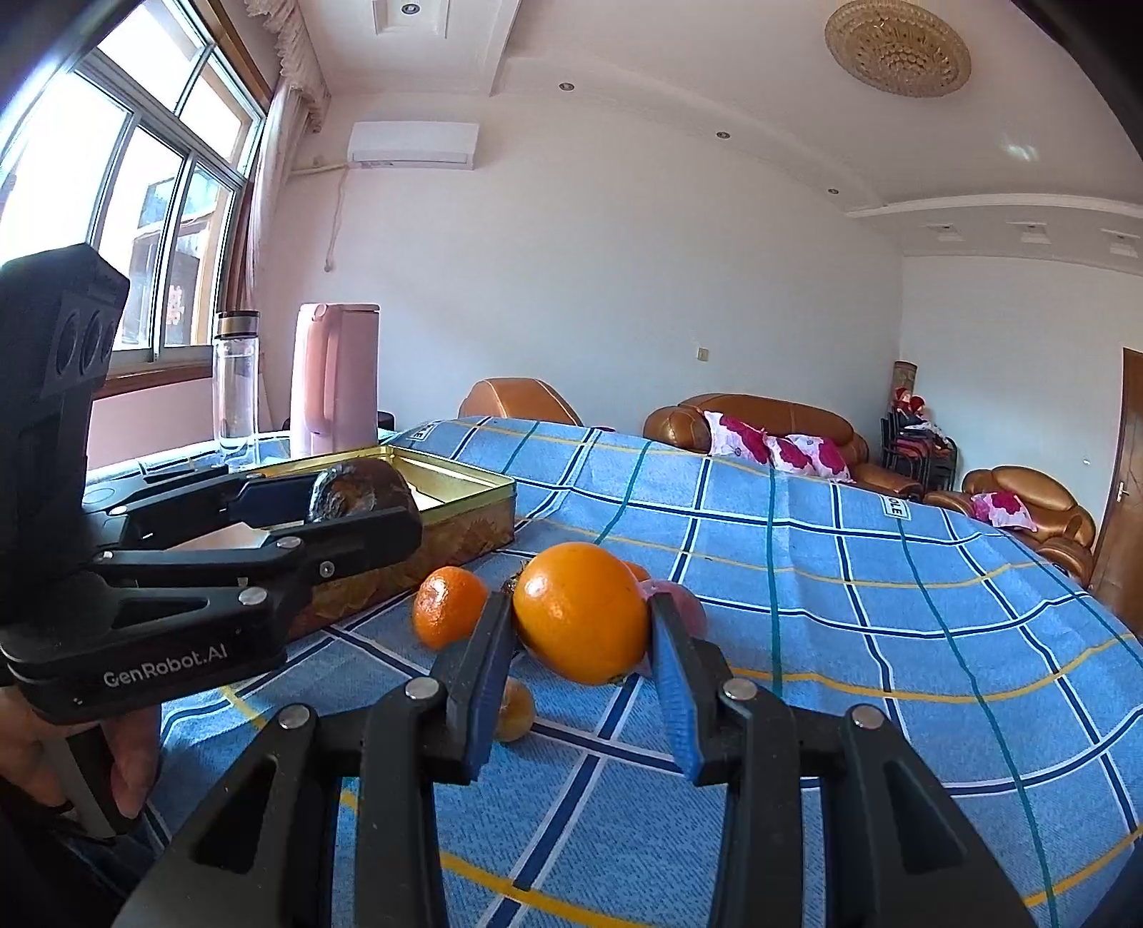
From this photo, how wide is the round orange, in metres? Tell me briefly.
Somewhere near 0.033 m.
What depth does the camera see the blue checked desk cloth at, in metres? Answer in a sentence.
The depth is 0.291 m.
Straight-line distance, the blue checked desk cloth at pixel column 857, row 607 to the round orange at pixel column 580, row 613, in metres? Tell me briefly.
roughly 0.300 m
